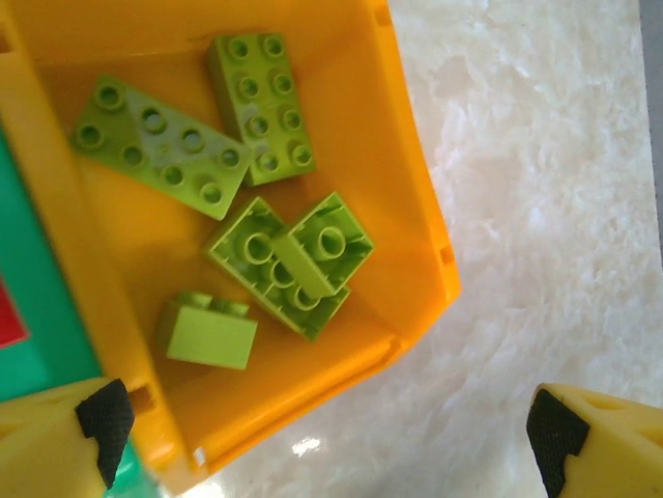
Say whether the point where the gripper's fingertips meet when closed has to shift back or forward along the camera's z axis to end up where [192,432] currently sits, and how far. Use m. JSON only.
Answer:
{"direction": "forward", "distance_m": 0.053}

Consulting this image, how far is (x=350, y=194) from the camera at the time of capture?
0.179 meters

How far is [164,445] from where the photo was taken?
0.105 metres

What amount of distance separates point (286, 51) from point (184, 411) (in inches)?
6.20

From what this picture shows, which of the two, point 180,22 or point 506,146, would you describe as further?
point 506,146

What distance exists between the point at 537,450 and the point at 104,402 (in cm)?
9.5

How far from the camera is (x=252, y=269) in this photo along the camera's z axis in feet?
0.584

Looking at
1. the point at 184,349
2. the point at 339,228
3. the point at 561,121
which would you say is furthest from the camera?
the point at 561,121

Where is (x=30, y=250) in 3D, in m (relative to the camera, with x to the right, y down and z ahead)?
(-0.067, 0.000, 0.092)

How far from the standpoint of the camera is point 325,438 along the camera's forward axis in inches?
8.69

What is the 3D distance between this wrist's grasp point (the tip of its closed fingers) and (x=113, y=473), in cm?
4.9

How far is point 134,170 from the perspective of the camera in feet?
0.506

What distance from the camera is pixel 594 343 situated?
1.134 feet

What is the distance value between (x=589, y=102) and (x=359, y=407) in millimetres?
313

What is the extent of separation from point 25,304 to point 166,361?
0.091 meters

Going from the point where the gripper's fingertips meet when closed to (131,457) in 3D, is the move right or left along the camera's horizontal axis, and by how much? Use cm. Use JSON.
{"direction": "left", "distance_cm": 5.0}

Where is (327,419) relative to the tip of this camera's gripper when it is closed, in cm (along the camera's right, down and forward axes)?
(0.1, 5.7, 12.7)

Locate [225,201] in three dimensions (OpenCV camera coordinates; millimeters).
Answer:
(-40, -20, 165)

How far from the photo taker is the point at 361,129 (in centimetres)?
16.0

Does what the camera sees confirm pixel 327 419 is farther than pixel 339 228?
Yes

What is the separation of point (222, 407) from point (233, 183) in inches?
3.47

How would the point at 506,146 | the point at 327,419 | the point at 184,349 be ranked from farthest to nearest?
1. the point at 506,146
2. the point at 327,419
3. the point at 184,349

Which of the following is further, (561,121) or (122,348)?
(561,121)

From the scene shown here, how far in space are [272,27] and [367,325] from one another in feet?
0.457

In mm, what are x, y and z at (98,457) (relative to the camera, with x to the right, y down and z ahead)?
(-46, 42, 83)

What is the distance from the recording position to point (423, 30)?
0.819 ft

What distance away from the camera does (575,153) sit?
1.078ft
